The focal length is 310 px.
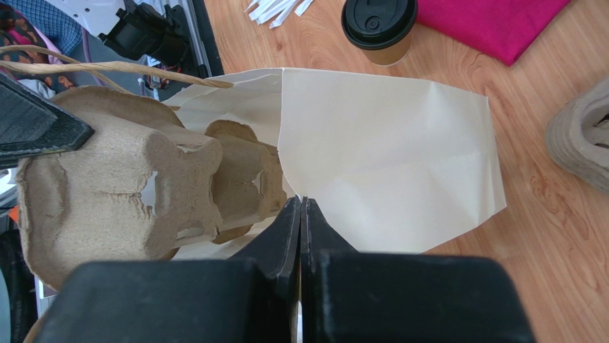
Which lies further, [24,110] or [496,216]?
[496,216]

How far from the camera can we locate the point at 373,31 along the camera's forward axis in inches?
13.71

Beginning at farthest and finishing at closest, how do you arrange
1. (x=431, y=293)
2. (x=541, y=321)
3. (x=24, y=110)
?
(x=541, y=321) → (x=24, y=110) → (x=431, y=293)

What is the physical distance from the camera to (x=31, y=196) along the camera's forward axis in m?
0.126

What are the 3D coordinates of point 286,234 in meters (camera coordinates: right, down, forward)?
(-0.005, 0.020, 0.098)

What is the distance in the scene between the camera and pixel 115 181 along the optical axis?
0.133 metres

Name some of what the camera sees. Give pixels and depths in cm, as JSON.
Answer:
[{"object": "magenta cloth", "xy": [493, 21], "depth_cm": 37.6}]

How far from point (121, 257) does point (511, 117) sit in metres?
0.429

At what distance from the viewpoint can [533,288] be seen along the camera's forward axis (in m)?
0.350

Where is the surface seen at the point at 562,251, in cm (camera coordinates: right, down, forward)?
(29.6, 9.1, 34.2)

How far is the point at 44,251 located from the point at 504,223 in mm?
428

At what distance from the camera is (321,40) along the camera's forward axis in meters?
0.489

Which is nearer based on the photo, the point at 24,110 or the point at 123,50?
the point at 24,110

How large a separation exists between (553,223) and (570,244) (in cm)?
2.7

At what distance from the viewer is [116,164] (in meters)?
0.131

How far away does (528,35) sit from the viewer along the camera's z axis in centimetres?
36.4

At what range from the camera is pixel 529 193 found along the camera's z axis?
0.360 m

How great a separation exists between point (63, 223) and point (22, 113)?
48 mm
